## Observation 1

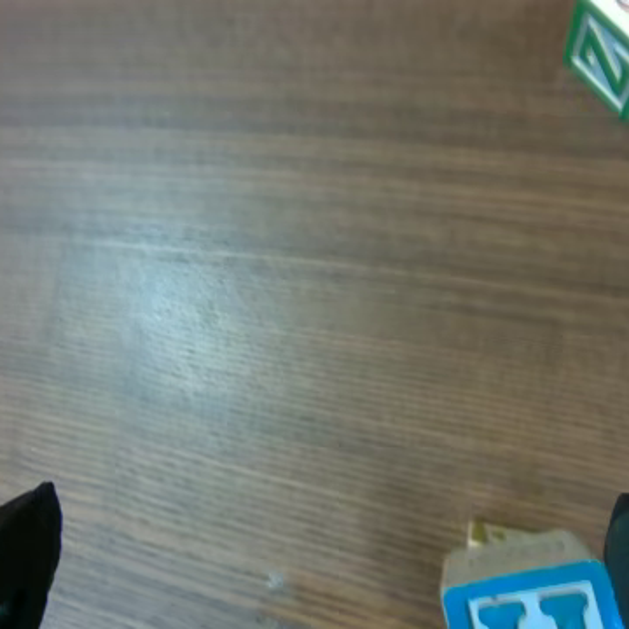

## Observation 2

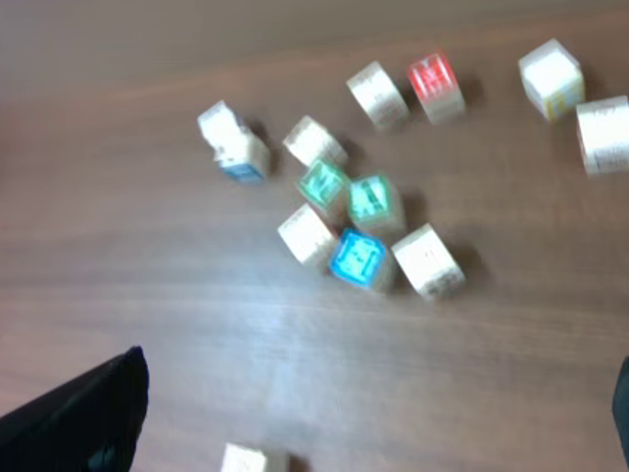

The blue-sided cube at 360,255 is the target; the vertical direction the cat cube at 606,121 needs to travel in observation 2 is down.
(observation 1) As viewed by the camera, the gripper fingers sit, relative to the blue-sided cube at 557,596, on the left.
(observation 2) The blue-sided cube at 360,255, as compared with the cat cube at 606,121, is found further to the left in the image.
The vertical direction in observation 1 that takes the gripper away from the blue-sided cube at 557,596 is up.
